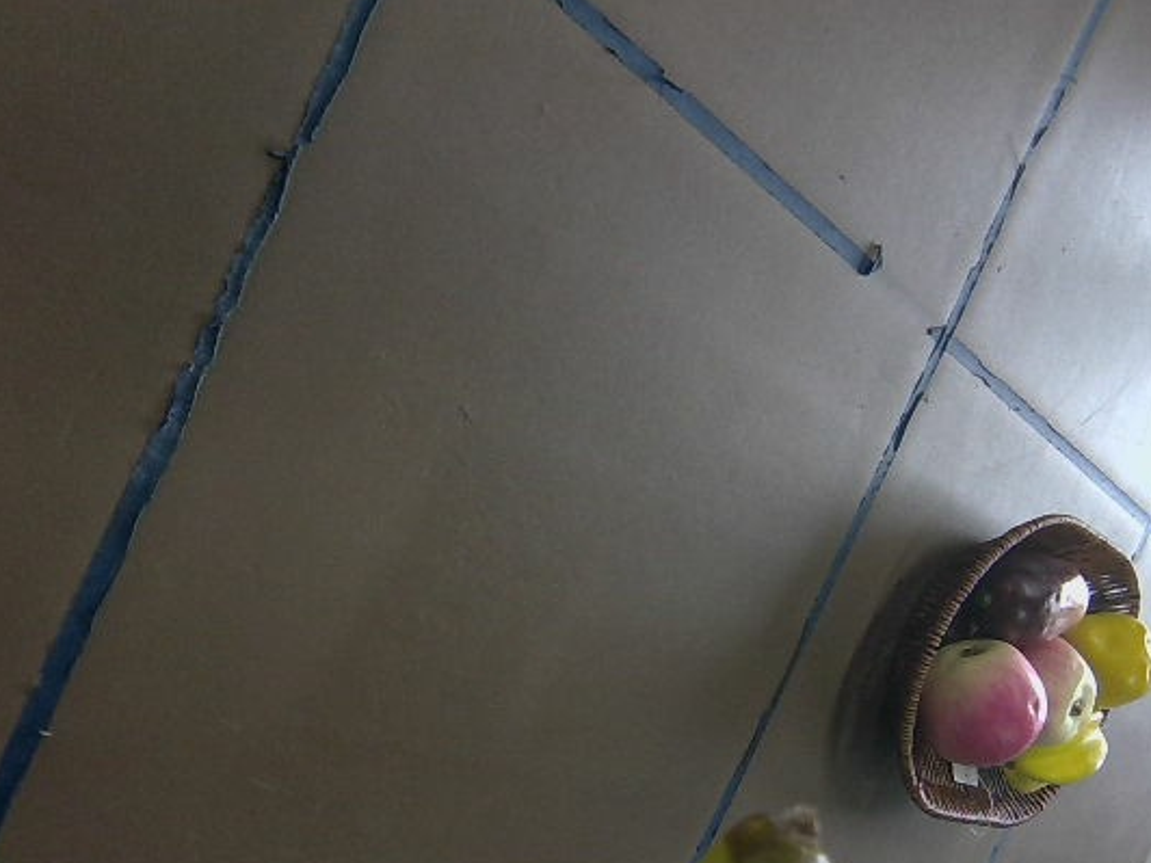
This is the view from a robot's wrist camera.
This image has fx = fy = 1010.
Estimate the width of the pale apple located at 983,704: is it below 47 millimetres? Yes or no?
no

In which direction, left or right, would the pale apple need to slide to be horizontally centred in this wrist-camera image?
left

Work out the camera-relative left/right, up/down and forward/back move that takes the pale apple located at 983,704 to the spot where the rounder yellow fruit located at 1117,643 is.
right 146 millimetres, then up 20 millimetres, then forward 125 millimetres

